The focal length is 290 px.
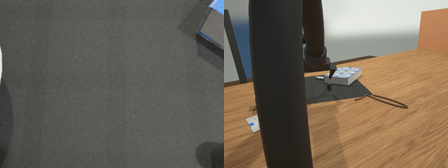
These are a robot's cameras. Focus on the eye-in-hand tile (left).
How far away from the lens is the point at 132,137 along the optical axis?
18.9cm

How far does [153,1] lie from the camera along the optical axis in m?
0.22

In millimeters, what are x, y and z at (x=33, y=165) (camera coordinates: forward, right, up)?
(183, -50, -52)

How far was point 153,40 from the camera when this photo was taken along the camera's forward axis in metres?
0.21

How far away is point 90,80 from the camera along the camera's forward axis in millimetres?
202

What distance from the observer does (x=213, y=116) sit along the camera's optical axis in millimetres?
193

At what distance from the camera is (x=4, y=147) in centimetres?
18.7

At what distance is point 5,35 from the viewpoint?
21.5 cm

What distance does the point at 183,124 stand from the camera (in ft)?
0.63

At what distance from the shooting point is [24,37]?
0.21m
